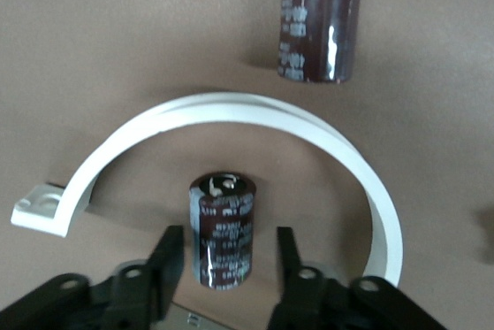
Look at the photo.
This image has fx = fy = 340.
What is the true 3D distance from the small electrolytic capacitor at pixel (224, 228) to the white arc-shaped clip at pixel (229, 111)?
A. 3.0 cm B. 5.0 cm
B
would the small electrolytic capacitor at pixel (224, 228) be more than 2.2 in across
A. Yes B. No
B
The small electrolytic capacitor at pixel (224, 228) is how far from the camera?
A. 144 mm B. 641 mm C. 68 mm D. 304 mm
A
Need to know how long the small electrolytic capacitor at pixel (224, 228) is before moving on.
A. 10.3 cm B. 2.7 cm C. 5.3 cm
C
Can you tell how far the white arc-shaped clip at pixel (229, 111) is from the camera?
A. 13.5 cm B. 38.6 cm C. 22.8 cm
A
